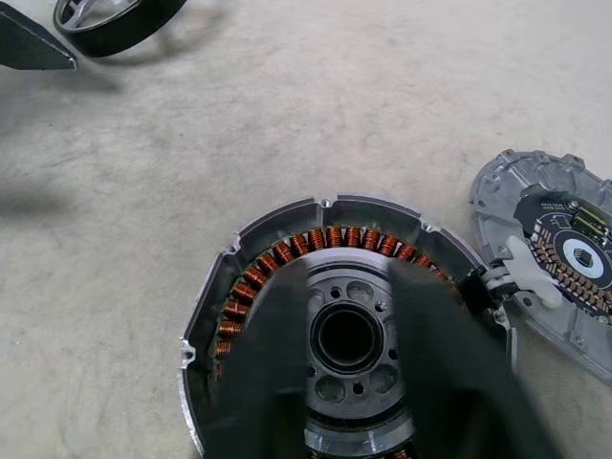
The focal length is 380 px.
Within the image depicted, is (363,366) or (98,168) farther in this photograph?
(98,168)

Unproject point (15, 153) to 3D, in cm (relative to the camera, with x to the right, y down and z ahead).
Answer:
(-12.0, -3.2, 16.0)

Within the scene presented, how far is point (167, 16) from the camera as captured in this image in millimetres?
176

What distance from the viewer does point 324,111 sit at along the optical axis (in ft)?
0.560

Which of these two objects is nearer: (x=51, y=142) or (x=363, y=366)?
(x=363, y=366)

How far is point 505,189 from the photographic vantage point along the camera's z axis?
0.400ft

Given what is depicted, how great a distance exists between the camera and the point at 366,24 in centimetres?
20.1

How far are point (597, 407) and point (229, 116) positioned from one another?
0.166 m

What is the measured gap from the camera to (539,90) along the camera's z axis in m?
0.175

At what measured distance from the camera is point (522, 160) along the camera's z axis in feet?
0.430

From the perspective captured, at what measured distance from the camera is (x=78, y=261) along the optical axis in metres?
0.136

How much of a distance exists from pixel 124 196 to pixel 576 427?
0.549ft

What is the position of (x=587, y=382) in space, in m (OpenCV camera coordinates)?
(0.085, 0.045, 0.111)

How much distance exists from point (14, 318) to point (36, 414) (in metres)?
0.033

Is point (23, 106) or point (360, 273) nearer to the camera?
point (360, 273)

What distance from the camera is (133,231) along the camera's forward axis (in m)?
0.142

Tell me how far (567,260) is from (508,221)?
0.023 meters
